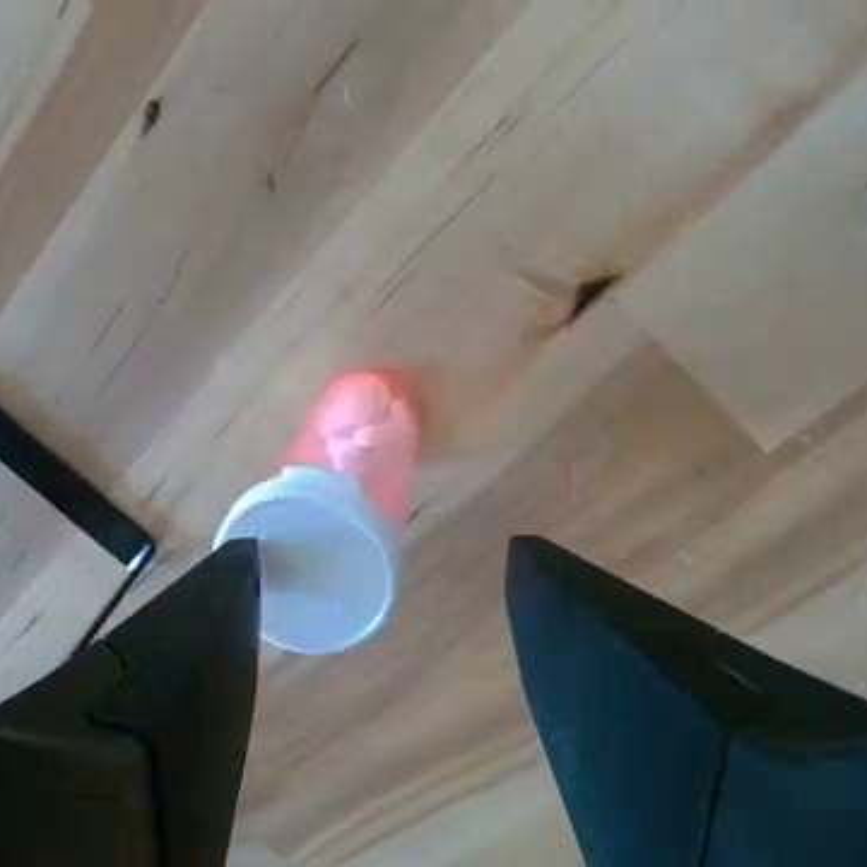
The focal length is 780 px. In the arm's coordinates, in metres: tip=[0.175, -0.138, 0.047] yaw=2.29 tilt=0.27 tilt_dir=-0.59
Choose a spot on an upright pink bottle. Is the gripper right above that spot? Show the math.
Upright pink bottle: pixel (323, 535)
Going straight down, the gripper lands at: (397, 567)
Offset right in the picture ≈ -0.010 m
Offset up in the picture ≈ 0.006 m
Picture right, in the arm's axes = (cos(yaw), sin(yaw)) = (cos(2.29), sin(2.29)) = (-0.659, 0.752)
Picture up, in the arm's axes = (-sin(yaw), cos(yaw)) = (-0.752, -0.659)
Move = offset right × picture right + offset up × picture up = -0.010 × (-0.659, 0.752) + 0.006 × (-0.752, -0.659) = (0.002, -0.011) m
Goal = tip + move = (0.175, -0.138) + (0.002, -0.011) = (0.177, -0.149) m
Length of the move = √(0.002² + (-0.011)²) = 0.011 m
Lined up (within 0.02 m)? 0.011 < 0.02, so yes
